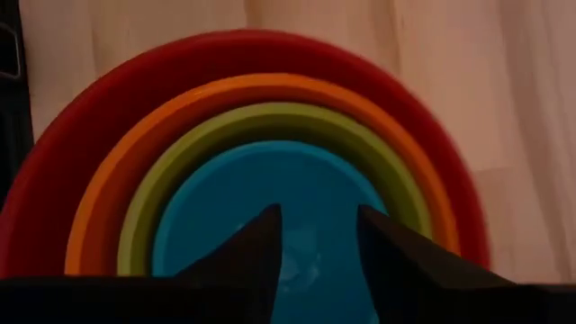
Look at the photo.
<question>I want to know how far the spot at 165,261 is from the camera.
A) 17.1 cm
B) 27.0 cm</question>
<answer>A</answer>
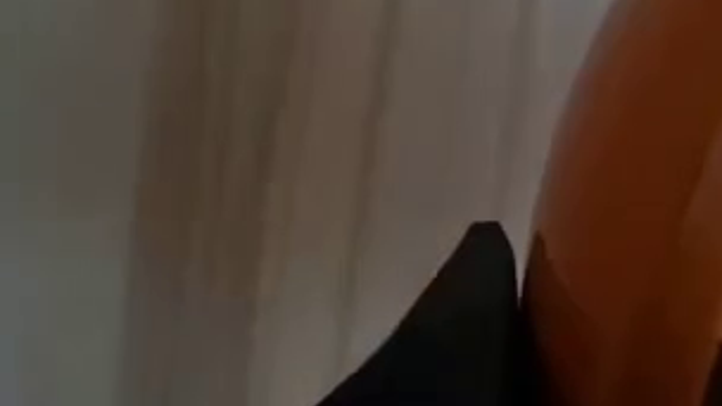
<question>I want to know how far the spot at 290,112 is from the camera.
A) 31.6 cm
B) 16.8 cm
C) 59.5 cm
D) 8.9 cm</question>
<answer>B</answer>
